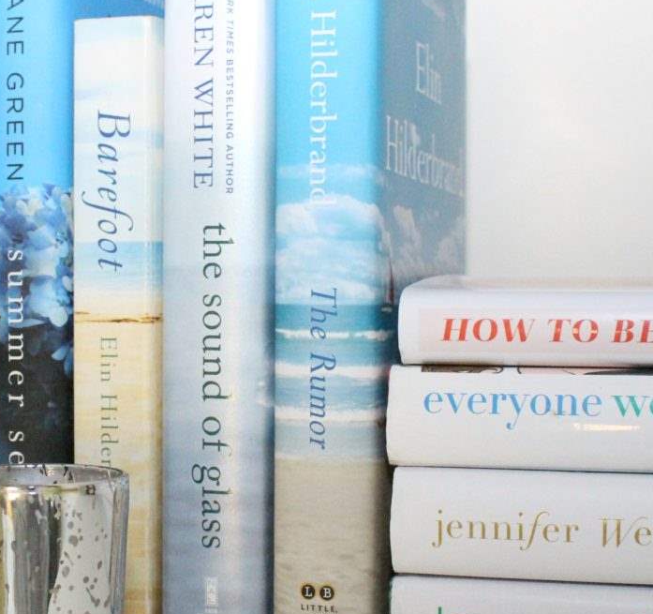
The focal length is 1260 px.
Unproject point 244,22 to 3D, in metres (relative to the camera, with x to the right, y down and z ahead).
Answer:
(-0.04, -0.13, 0.59)

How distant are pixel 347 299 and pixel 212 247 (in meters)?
0.07

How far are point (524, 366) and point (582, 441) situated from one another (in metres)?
0.05

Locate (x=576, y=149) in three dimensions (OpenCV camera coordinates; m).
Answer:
(0.16, -0.10, 0.79)

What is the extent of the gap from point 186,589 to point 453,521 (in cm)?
13

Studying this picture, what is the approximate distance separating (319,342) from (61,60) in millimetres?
196

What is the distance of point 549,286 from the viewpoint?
2.03 ft

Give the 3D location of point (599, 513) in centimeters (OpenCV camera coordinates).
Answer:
(12, 9, 56)

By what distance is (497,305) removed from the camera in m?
0.58

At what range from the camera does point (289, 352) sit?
0.59 m

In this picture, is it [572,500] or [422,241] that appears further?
[422,241]

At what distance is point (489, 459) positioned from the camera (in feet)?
1.88

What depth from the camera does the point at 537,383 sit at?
0.57m

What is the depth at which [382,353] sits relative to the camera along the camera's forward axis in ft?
1.96

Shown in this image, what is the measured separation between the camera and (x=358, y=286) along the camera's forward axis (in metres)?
0.58

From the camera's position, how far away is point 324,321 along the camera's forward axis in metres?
0.59

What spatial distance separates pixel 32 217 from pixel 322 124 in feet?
0.52

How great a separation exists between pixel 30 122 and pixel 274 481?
0.71ft

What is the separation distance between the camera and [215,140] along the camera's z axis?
599mm
